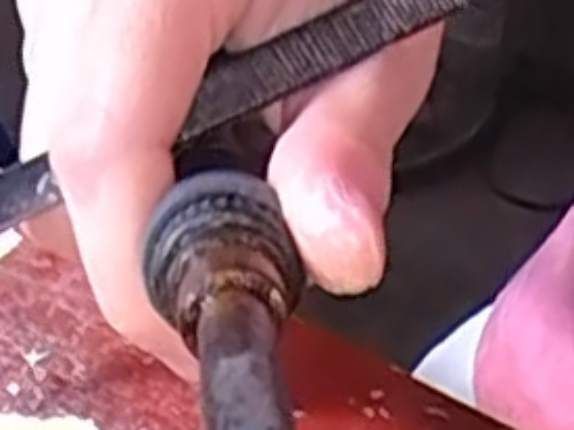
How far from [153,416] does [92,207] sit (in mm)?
41

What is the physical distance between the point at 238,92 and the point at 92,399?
0.180 feet

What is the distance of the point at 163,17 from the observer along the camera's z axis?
17.8 centimetres

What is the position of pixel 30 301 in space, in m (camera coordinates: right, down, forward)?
(-0.045, 0.015, 0.221)

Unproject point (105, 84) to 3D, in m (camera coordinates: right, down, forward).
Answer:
(-0.025, -0.018, 0.175)

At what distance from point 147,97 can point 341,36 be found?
0.036m

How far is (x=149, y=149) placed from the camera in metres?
0.177

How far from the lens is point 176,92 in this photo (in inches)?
7.14

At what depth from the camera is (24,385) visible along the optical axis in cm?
20.6

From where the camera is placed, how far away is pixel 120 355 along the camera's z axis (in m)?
0.210

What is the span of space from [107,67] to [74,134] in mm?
10

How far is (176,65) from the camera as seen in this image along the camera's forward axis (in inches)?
7.09

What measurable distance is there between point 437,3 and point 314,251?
56 millimetres

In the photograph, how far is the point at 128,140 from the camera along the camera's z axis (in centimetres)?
17.5

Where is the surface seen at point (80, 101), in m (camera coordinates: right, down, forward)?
(-0.029, -0.016, 0.175)

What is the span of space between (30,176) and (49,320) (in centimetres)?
3.7

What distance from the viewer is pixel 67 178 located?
0.579 ft
